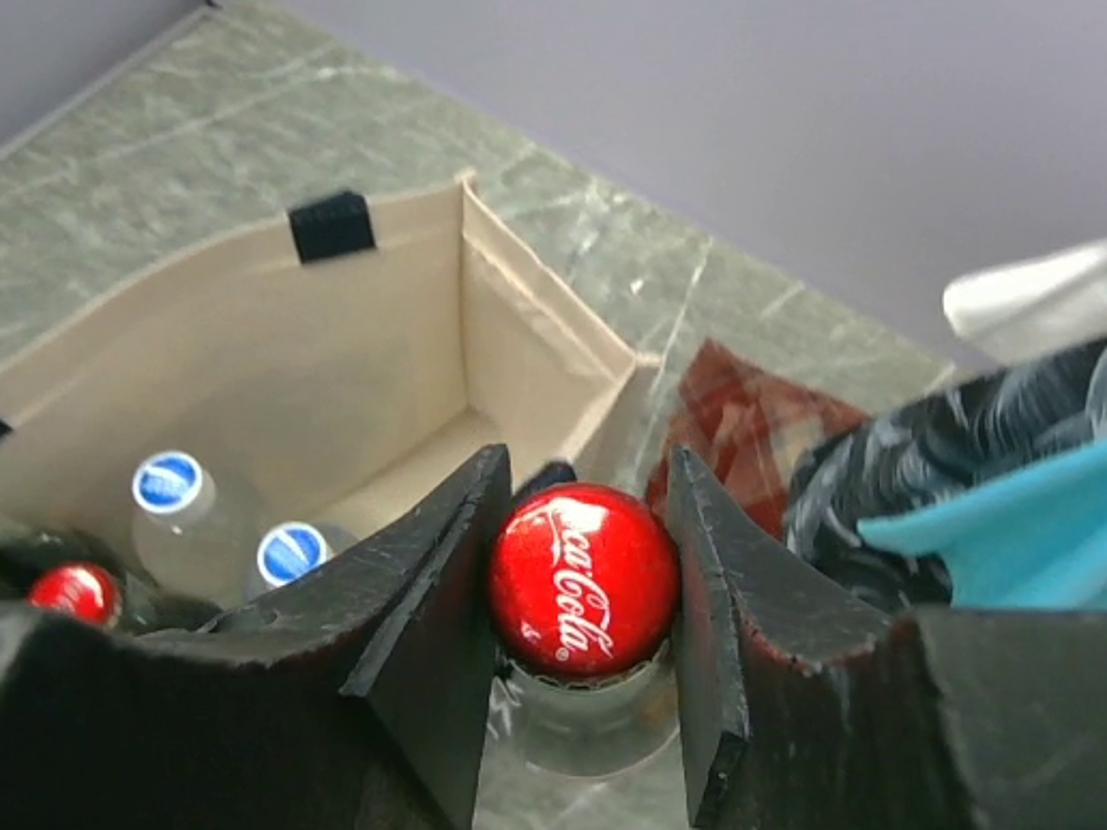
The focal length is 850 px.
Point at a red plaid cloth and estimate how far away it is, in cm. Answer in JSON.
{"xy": [745, 419], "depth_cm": 64.4}
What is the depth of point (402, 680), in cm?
8.3
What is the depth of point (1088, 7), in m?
0.496
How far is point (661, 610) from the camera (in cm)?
11.5
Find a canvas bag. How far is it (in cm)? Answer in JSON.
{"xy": [340, 346], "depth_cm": 47.5}
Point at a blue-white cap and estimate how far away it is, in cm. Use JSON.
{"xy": [292, 547], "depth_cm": 37.4}
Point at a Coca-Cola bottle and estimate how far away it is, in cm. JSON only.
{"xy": [584, 582], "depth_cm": 11.1}
